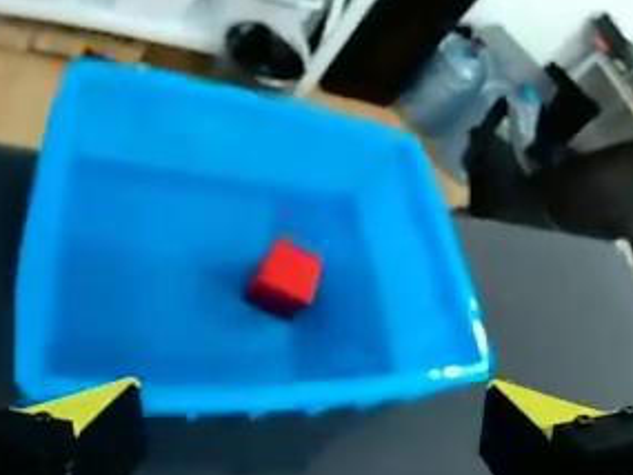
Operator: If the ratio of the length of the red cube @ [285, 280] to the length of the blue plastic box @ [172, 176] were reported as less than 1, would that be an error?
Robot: no
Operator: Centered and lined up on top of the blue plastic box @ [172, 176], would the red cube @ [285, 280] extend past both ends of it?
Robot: no
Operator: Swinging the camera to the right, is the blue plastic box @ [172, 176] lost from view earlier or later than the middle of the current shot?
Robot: earlier
